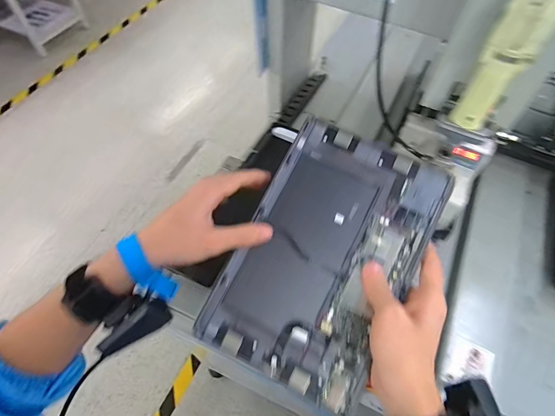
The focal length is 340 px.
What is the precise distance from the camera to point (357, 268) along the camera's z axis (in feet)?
1.09

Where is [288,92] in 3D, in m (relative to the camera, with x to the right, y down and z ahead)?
(0.023, -0.222, 0.674)

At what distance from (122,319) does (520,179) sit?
0.66m

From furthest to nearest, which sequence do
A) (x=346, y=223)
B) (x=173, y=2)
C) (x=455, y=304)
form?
(x=173, y=2) > (x=455, y=304) > (x=346, y=223)

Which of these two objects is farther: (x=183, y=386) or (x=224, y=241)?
(x=183, y=386)

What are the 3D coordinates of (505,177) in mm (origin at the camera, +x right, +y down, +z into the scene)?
(406, -54, 594)

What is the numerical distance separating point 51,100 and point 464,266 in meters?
1.81

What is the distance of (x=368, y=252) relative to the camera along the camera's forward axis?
0.33 meters

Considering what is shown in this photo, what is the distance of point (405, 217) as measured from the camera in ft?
1.11

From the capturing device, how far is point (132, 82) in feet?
5.58

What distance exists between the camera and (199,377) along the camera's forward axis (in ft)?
3.32

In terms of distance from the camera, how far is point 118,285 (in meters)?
0.32

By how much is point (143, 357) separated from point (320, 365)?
88.9 centimetres

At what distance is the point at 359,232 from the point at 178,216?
0.581 ft

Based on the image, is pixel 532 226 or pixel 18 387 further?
pixel 532 226

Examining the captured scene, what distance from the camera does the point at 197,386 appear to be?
3.288 feet

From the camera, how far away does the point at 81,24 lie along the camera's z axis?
1.86 m

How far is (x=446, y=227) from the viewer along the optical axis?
0.52 metres

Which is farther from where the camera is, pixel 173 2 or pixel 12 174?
pixel 173 2

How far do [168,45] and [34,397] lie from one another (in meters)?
1.76

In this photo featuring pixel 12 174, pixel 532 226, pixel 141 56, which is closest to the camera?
pixel 532 226

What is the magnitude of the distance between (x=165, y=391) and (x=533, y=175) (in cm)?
105.1

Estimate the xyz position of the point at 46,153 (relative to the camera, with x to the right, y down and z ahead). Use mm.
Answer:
(-1002, -233, 1567)
